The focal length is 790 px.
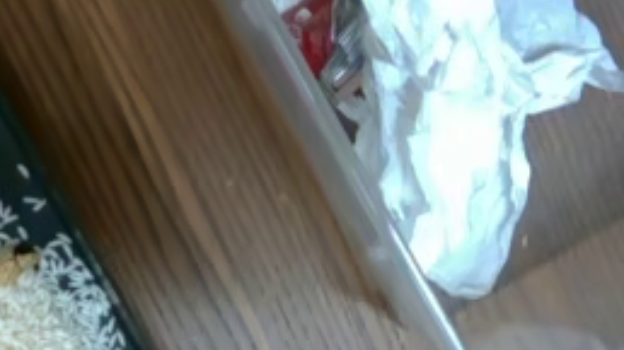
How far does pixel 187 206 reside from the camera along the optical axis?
31.0cm

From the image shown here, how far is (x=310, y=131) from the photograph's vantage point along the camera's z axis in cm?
27.7

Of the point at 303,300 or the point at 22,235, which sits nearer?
the point at 22,235

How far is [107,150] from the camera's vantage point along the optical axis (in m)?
0.303

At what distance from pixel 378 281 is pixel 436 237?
0.040 m

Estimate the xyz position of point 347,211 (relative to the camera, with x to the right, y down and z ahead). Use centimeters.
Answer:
(1.2, 1.4, 30.0)

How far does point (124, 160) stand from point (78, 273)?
0.048 m

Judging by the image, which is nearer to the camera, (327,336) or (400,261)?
(400,261)

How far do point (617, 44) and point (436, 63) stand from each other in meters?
0.123

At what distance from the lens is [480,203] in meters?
0.306

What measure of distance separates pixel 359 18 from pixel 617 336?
7.43 inches

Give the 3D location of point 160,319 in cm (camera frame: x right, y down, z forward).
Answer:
(-6.1, 5.8, 30.7)

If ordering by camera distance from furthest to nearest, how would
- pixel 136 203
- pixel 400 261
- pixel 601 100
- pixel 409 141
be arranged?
pixel 601 100, pixel 136 203, pixel 409 141, pixel 400 261

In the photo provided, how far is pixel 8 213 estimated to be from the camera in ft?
0.956

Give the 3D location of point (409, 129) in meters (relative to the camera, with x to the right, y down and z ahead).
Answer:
(0.032, -0.015, 0.276)

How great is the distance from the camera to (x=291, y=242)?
0.319m

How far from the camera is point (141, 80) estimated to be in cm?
30.7

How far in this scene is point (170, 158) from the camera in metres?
0.309

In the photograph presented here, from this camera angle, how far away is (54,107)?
29.9 cm

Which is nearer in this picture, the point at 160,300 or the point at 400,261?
the point at 400,261

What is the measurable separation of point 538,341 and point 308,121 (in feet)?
0.496

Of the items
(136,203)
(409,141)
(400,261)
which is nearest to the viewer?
(400,261)

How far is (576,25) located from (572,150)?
5.1cm
